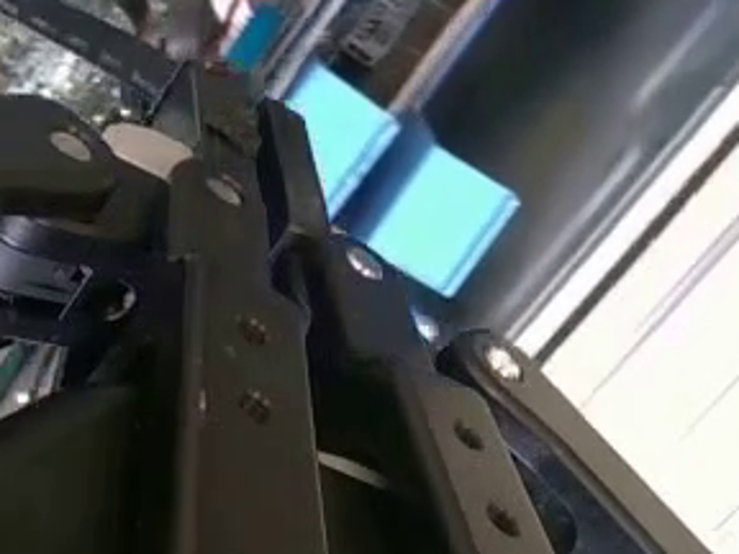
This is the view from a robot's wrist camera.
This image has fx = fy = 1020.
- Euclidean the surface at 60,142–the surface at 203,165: 2.1 centimeters.
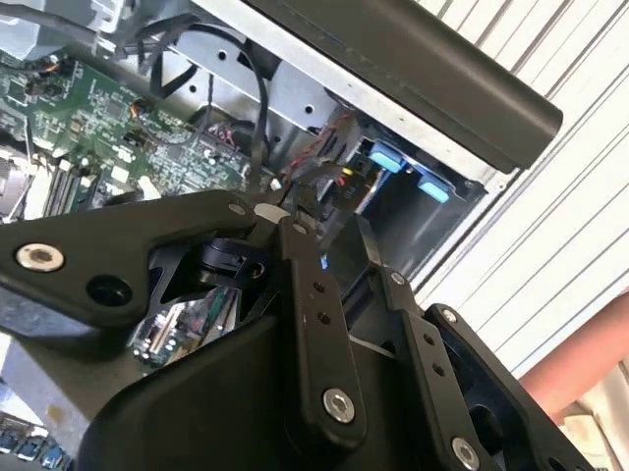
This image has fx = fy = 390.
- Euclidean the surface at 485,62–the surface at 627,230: 33.0 centimeters.
